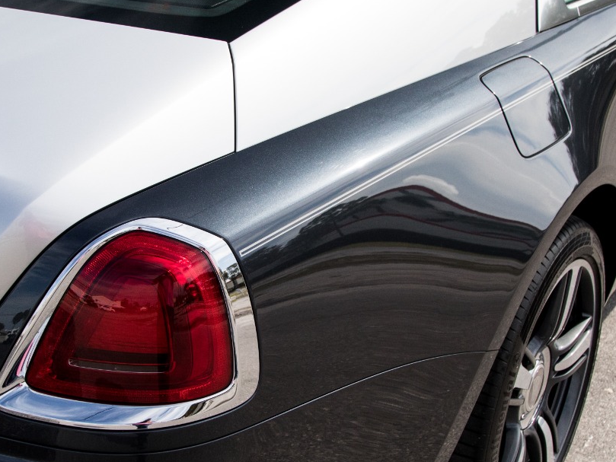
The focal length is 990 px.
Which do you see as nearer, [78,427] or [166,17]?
[78,427]

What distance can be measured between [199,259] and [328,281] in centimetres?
25

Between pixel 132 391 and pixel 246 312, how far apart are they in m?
0.21

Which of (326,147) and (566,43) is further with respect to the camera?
(566,43)

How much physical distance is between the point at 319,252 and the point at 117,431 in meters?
0.43

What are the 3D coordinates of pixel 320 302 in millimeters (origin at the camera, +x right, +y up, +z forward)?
(20, -117, 1635)

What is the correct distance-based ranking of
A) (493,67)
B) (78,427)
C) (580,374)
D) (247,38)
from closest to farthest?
1. (78,427)
2. (247,38)
3. (493,67)
4. (580,374)

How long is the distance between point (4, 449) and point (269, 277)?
489 millimetres

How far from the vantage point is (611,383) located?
3193mm

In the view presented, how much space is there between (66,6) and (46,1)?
0.20ft

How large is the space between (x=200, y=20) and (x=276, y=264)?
0.55 meters

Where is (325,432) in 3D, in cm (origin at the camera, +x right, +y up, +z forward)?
(3, -34, 170)

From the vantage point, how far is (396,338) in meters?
1.78

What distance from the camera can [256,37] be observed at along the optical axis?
1.77m

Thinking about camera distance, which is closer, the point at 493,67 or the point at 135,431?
the point at 135,431

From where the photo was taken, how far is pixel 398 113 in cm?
188

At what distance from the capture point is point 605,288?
2753 millimetres

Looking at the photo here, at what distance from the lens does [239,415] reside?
1.55 meters

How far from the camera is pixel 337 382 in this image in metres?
1.69

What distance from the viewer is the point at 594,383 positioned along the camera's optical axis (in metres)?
3.18

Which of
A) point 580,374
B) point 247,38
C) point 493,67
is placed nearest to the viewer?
point 247,38

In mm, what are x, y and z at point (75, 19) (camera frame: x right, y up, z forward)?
(-452, 411, 1900)

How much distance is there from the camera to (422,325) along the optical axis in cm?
183
